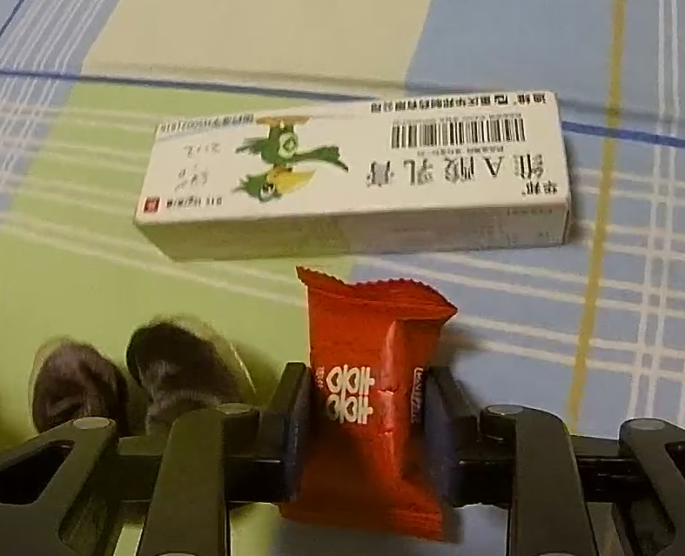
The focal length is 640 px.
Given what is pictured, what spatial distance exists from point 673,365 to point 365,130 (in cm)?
10.9

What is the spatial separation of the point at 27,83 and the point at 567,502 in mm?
283

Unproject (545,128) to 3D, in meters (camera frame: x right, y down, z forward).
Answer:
(0.056, -0.041, 0.171)

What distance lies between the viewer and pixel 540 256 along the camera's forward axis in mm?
183

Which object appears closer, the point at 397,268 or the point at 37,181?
the point at 397,268

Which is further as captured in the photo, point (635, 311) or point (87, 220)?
point (87, 220)

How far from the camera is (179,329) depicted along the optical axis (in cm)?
16.5

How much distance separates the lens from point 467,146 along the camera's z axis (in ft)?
0.570

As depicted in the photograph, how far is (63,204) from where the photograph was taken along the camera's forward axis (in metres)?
0.232

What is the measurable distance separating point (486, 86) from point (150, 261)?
12.7 cm

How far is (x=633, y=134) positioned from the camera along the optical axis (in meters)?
0.189

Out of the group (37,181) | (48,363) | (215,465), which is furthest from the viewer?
(37,181)

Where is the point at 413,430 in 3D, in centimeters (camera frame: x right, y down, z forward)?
(1.5, 3.2, 13.4)

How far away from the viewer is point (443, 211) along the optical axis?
171mm

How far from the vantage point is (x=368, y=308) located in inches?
5.51

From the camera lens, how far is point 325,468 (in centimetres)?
13.5

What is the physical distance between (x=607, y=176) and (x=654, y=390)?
0.067 m

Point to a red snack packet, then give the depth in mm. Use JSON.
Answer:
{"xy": [376, 407], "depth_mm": 134}
